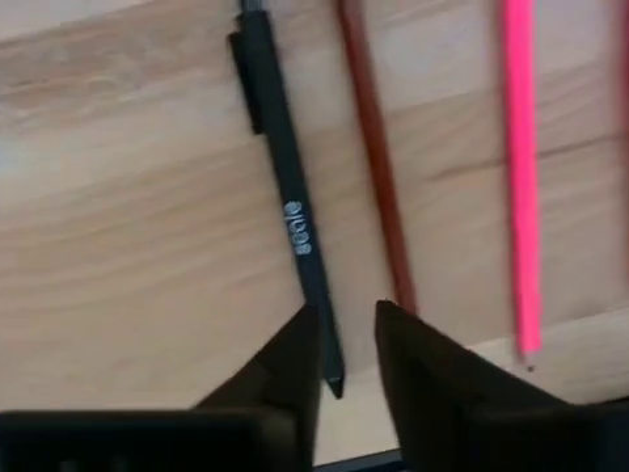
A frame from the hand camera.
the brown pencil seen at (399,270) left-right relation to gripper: right
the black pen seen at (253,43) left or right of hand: left
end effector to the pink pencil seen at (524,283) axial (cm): 2.8
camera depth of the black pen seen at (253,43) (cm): 11.6
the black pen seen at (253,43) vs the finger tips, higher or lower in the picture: higher
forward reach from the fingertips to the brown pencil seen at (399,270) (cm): 3.0
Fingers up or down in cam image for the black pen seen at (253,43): up
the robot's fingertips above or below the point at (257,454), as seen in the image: above
